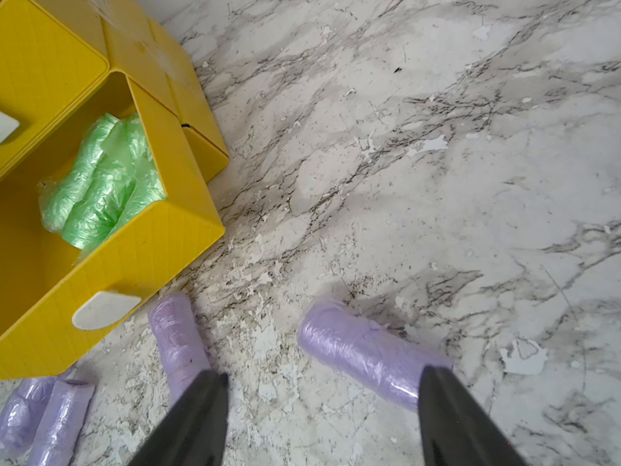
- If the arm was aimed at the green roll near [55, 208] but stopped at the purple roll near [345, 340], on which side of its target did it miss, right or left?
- Right.
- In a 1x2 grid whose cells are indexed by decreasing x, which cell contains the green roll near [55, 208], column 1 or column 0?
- Column 1.
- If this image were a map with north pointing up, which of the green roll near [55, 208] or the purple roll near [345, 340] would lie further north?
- The green roll.
